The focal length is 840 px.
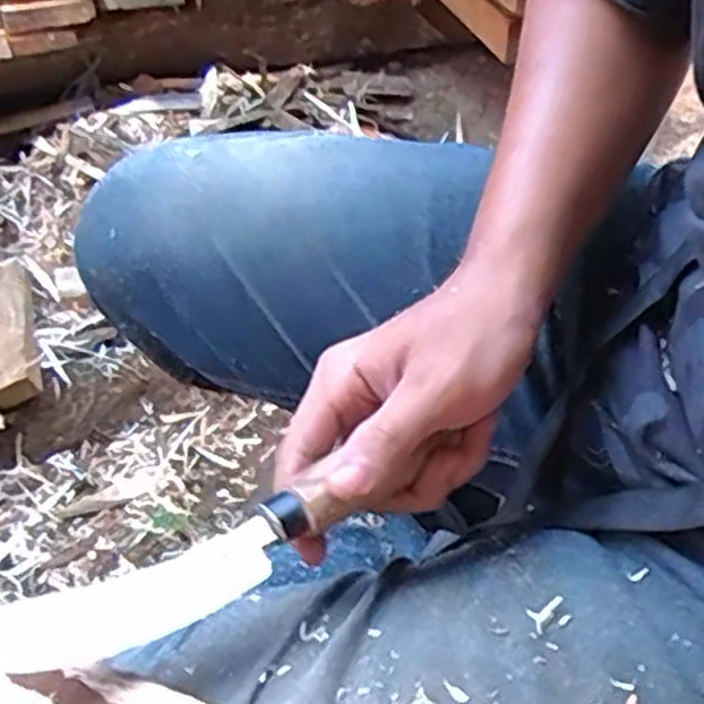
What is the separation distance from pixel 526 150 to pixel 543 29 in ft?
0.205

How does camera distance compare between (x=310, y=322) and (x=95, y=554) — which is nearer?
(x=310, y=322)

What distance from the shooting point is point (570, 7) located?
0.365m

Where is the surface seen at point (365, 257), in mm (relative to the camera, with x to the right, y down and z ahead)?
(7, -48, 424)

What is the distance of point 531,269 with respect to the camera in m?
0.335

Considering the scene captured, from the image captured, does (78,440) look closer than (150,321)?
No

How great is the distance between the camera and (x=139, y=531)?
3.432 feet

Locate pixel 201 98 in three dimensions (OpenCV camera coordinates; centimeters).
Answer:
(-23.8, -40.2, 132.7)

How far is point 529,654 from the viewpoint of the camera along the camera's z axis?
0.946 ft

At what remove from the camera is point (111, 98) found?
1.330 meters

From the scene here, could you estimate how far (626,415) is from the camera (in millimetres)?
344

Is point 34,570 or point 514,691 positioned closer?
point 514,691

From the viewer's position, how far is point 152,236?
0.448 metres

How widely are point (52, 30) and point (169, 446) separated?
58.2 cm

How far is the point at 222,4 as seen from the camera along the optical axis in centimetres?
128.1

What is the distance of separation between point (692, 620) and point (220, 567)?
0.556 feet

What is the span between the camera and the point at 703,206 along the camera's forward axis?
31.3 centimetres

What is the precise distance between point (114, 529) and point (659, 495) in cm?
84.3

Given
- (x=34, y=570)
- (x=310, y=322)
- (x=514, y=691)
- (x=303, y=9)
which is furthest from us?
(x=303, y=9)

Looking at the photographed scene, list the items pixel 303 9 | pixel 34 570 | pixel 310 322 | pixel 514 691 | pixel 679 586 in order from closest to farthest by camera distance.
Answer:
1. pixel 514 691
2. pixel 679 586
3. pixel 310 322
4. pixel 34 570
5. pixel 303 9

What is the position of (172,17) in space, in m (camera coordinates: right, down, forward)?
(-0.267, -0.497, 1.242)

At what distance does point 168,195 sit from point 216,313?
0.067 metres

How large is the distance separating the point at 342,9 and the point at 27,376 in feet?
2.580
